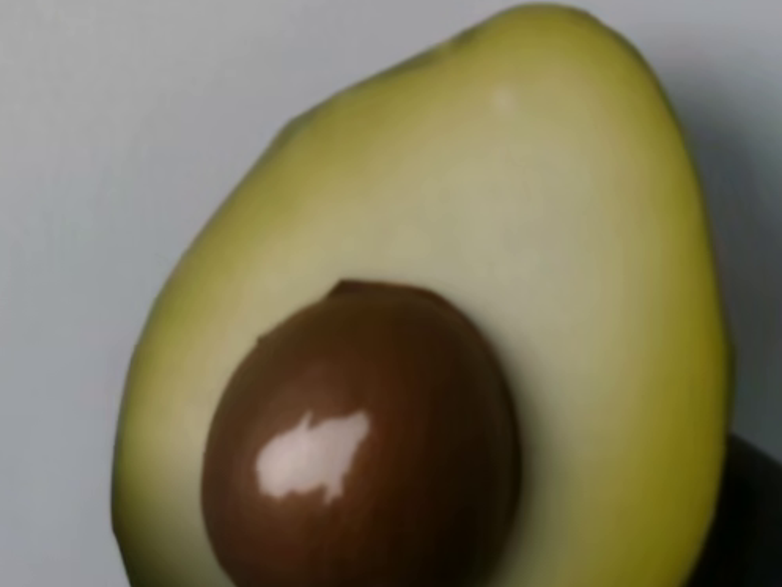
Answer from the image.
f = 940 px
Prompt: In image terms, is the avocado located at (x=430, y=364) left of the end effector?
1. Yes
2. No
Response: 2

